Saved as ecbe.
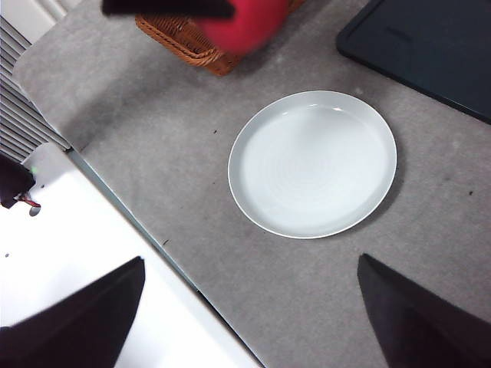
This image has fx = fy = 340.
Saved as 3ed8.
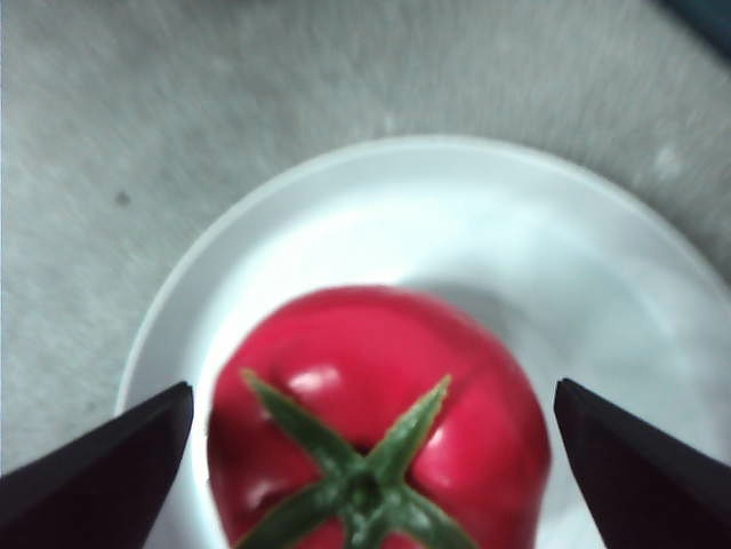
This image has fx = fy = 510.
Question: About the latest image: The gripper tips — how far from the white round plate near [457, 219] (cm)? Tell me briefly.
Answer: Close to 6.6 cm.

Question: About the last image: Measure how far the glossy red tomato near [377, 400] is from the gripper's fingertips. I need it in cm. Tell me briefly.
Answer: Approximately 2.5 cm.

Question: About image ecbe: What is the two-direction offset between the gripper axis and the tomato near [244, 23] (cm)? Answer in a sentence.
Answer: I'd say 0.5 cm to the left and 8.8 cm up.

